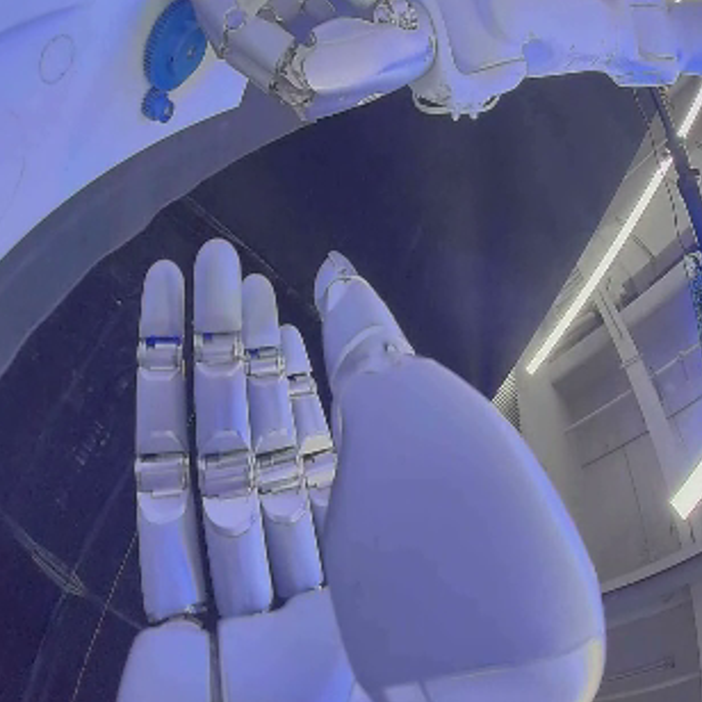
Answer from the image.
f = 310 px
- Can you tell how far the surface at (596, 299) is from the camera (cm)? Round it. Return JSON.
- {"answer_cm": 228}
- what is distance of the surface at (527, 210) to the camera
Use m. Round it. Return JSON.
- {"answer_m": 1.04}
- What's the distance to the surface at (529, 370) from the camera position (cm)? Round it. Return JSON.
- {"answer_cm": 228}
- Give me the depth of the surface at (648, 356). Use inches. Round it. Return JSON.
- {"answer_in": 75}
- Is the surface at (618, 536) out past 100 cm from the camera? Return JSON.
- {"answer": true}
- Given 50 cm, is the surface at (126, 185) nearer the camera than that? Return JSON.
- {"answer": true}
